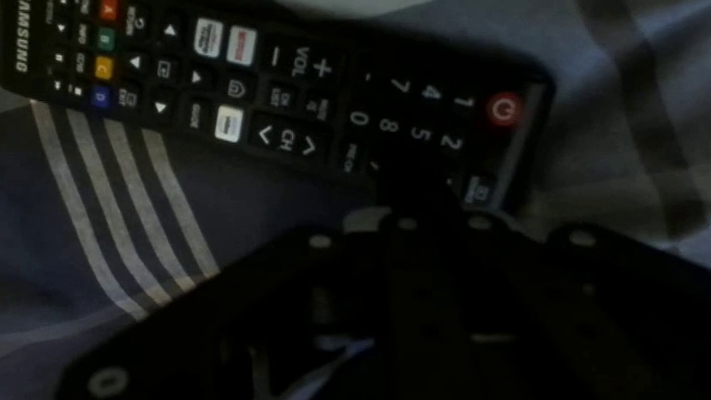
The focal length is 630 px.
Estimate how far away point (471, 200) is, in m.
0.173
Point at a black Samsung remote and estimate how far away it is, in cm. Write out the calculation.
Pixel: (312, 95)
Endpoints: (249, 153), (279, 15)
Size in pixels = √((279 − 249)² + (153 − 15)²) = 141 px
Actual size ≈ 4.1 cm
Depth = focal length × actual size / size in pixels = 630 × 4.1 / 141 = 18.3 cm
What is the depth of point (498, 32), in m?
0.160
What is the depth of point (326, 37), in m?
0.169
